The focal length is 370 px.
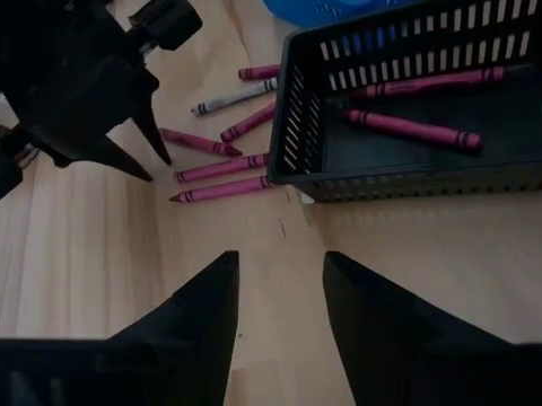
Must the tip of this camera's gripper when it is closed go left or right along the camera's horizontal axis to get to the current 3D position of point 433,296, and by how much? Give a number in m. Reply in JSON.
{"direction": "right", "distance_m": 0.077}

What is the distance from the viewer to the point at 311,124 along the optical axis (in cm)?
24.4

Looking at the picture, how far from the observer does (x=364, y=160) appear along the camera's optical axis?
0.779 feet

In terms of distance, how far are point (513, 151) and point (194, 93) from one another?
251 millimetres

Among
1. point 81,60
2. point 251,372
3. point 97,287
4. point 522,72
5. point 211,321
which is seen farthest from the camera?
point 97,287

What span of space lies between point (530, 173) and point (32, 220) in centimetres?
38.7

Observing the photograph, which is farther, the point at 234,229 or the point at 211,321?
the point at 234,229

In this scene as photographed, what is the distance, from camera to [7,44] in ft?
0.587

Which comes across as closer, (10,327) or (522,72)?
(522,72)

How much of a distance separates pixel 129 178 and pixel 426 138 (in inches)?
9.27

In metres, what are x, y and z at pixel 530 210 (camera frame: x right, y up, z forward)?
(0.130, -0.004, 0.190)

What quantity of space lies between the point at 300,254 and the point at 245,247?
0.126ft

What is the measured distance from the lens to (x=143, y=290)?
25.4 cm

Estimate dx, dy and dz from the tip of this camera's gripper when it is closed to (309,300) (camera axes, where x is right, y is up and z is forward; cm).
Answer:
(1.8, -3.6, 9.9)

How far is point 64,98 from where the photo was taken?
0.176 metres

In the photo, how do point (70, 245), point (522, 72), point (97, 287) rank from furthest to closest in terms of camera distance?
point (70, 245)
point (97, 287)
point (522, 72)

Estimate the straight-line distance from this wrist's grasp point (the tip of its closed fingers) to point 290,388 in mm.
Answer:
112

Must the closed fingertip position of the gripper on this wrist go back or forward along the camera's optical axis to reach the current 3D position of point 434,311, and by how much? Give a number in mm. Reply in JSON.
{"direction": "back", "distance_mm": 40}

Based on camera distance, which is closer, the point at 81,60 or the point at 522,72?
the point at 81,60

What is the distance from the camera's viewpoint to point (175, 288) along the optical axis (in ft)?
0.806

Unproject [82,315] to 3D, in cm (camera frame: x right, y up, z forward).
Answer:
(-14.1, -8.4, 26.4)

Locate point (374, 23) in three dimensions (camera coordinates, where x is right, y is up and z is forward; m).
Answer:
(0.061, 0.107, 0.220)

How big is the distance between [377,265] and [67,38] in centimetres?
20.5

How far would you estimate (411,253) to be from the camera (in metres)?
0.201

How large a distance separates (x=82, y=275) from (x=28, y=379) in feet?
0.926

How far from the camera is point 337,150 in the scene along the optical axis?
0.249 metres

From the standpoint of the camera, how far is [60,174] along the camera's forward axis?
357mm
